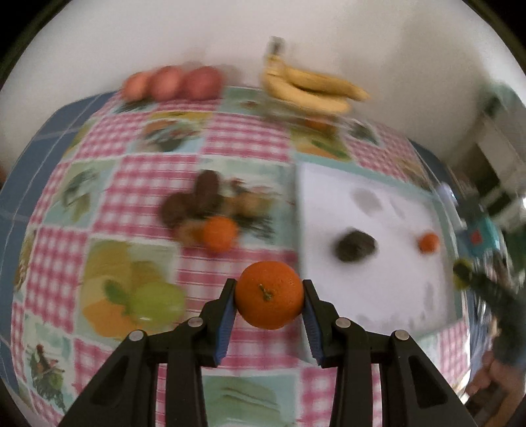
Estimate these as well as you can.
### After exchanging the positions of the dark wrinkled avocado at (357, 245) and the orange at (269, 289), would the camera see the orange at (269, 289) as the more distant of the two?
Yes

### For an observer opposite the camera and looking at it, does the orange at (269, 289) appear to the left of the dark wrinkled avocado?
No

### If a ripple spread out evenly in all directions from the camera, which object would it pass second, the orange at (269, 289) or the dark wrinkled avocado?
The dark wrinkled avocado

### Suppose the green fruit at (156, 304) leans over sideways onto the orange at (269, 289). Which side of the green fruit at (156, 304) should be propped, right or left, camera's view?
Right

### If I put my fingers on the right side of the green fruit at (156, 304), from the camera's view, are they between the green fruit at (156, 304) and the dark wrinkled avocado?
Yes

